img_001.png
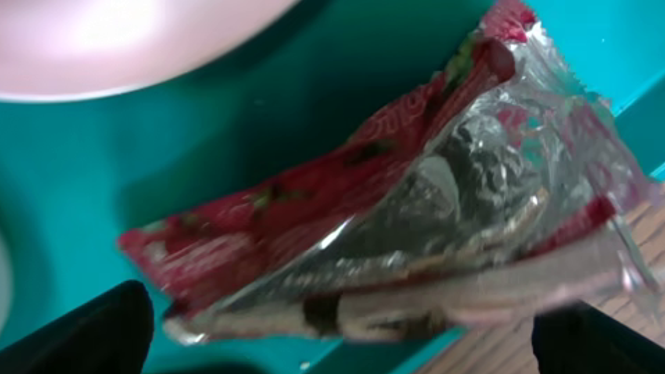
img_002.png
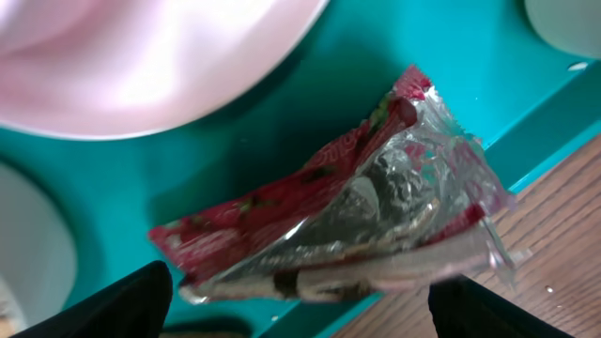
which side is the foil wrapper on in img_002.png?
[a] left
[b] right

b

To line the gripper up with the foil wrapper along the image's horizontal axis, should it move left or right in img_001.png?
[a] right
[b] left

a

